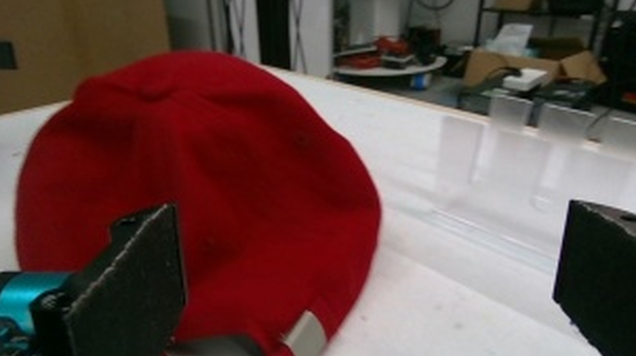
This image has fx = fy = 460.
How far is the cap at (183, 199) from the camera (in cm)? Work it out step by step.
Physical span ≈ 15.9 cm
Opposite edges: (68, 106), (340, 326)
Apparent span = √((340 − 68)² + (326 − 106)²) = 350 px
Depth = focal length × physical span / apparent span = 460 × 15.9 / 350 = 20.9 cm
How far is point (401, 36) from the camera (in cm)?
334.7
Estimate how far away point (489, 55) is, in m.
2.59
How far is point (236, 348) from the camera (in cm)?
20.8
